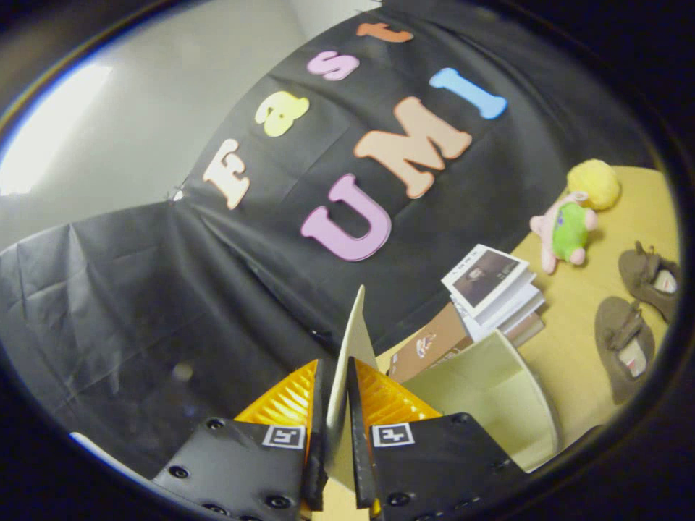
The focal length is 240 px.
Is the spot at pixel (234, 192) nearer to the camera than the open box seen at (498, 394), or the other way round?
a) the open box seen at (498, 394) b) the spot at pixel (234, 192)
a)
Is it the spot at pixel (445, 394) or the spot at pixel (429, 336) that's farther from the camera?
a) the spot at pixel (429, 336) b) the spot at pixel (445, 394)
a)
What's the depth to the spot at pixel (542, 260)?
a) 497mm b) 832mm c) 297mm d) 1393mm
a)
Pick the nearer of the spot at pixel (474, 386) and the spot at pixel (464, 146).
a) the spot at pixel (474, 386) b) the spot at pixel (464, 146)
a)
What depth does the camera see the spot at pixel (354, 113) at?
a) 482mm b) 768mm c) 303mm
b)
